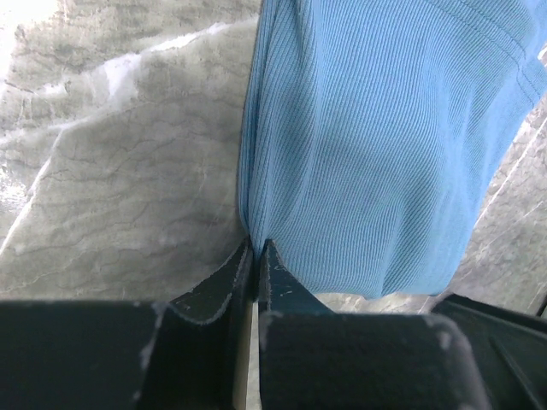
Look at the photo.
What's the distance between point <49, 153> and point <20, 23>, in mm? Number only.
35
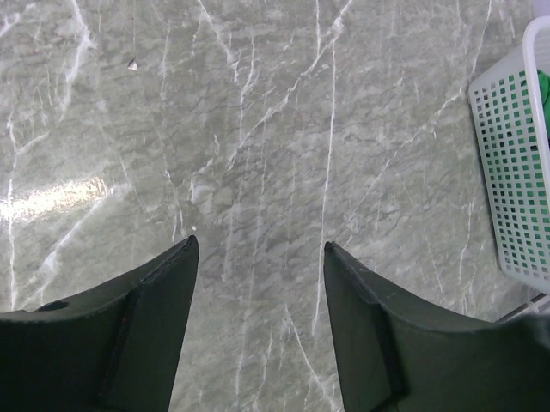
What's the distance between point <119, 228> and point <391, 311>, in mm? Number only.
277
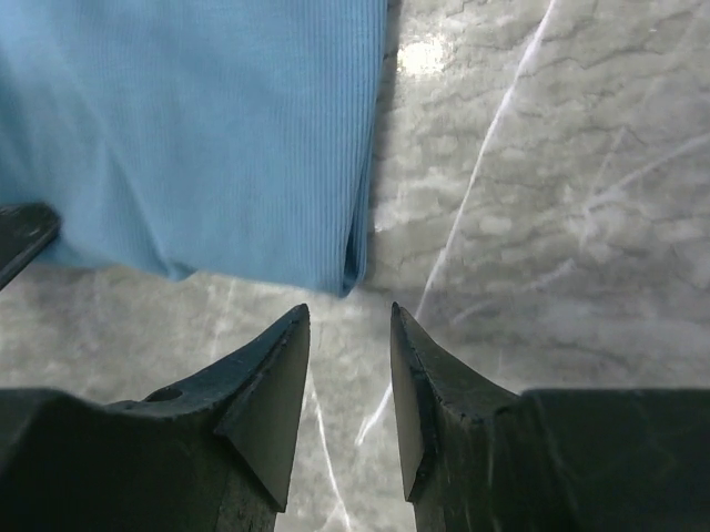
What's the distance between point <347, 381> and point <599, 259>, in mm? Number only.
107
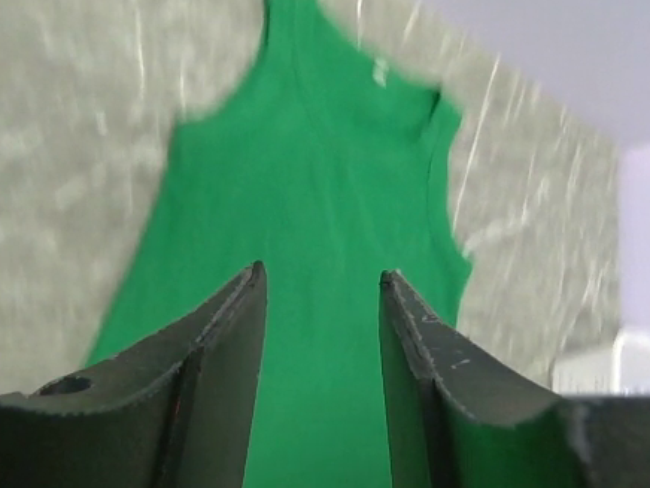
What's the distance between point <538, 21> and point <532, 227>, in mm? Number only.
256
